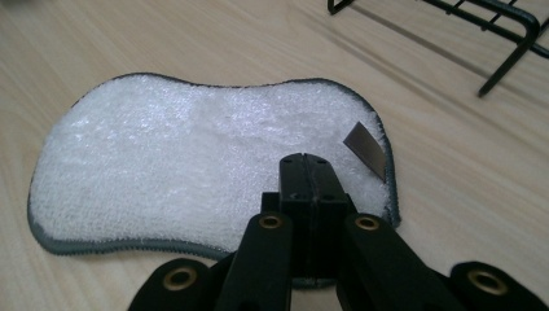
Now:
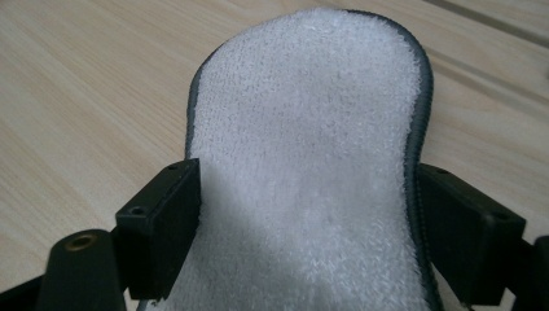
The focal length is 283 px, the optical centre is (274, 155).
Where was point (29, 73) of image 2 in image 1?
[83, 43]
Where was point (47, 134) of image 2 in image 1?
[88, 87]
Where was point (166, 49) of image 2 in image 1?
[192, 39]
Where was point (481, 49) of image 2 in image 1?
[430, 69]
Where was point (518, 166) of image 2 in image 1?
[441, 152]
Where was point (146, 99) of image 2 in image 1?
[170, 72]
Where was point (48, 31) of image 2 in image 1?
[103, 16]
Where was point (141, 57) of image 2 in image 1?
[172, 42]
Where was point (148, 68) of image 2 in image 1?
[175, 50]
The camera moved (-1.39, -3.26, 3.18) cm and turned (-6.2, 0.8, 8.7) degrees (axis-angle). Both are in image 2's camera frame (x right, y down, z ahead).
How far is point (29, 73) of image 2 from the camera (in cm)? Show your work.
Same point in image 1: (83, 43)
Lens distortion: small
Corrected for the turn = (83, 43) rotated by (6.2, -0.8, -8.7) degrees = (50, 38)
Parallax in y = 38 - 73 = -35 px
Pixels from centre = 38 - 155 = -117 px
Depth = (focal length * move down - pixels from centre * move ahead) / parallax = (283 * (-3.26) - (-117) * 3.18) / (-35) = (-922.58 - (-372.06)) / (-35) = -550.52 / (-35) = 15.7 cm
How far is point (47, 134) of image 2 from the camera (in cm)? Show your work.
Same point in image 1: (88, 87)
Lens distortion: small
Corrected for the turn = (88, 87) rotated by (6.2, -0.8, -8.7) degrees = (66, 84)
Parallax in y = 84 - 134 = -50 px
Pixels from centre = 84 - 155 = -71 px
Depth = (focal length * move down - pixels from centre * move ahead) / parallax = (283 * (-3.26) - (-71) * 3.18) / (-50) = (-922.58 - (-225.78)) / (-50) = -696.8 / (-50) = 13.9 cm
